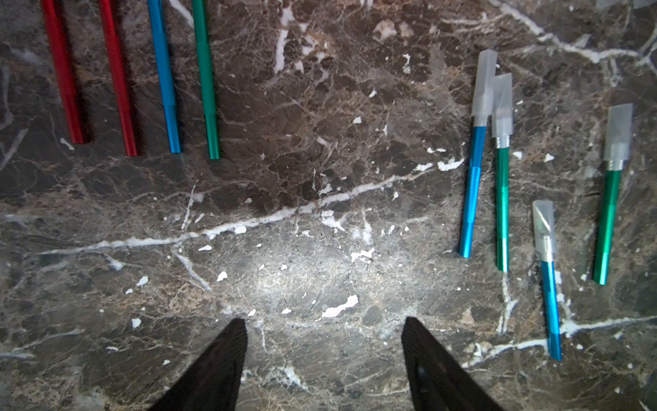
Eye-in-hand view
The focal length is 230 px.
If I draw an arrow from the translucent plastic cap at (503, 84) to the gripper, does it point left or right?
Left
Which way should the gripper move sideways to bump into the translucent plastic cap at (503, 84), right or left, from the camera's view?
Right
